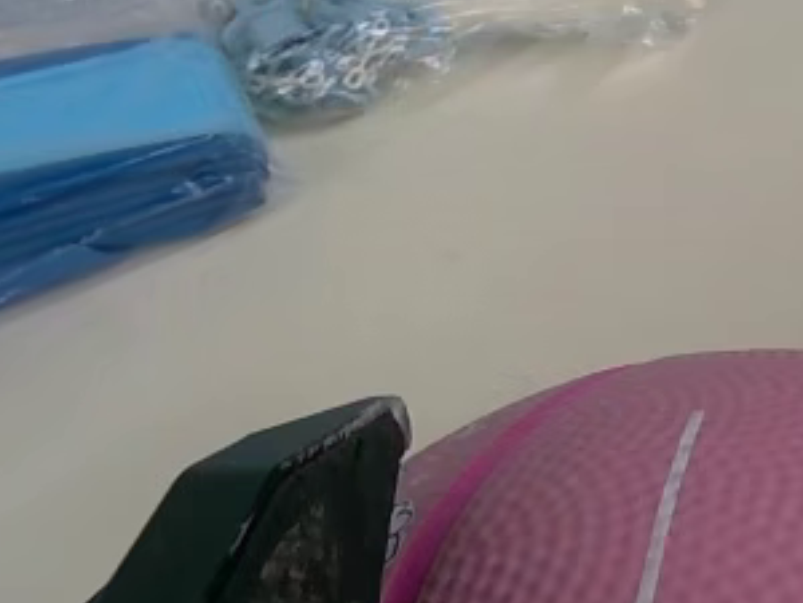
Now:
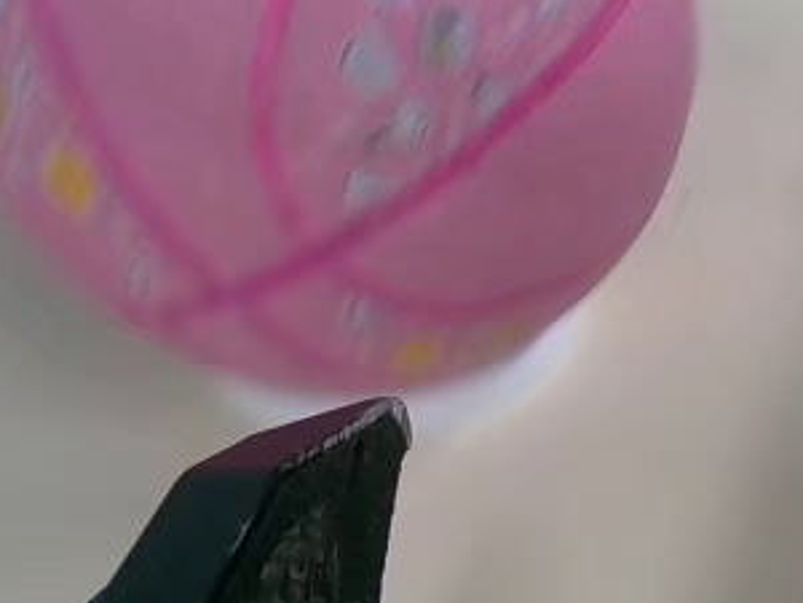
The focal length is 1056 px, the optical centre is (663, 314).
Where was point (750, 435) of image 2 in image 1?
out of view
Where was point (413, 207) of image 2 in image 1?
out of view
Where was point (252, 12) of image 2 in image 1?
out of view
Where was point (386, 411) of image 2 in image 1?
on the gripper
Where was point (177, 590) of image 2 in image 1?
on the gripper
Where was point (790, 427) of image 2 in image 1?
out of view
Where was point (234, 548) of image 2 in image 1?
on the gripper
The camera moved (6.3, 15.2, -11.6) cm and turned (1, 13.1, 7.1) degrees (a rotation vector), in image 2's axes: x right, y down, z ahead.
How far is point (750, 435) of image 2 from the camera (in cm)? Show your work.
Match in image 1: out of view, so can't triangulate
Depth by eye ≈ 27.4 cm
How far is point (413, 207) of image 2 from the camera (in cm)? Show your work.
Match in image 1: out of view, so can't triangulate
Depth by eye ≈ 19.1 cm
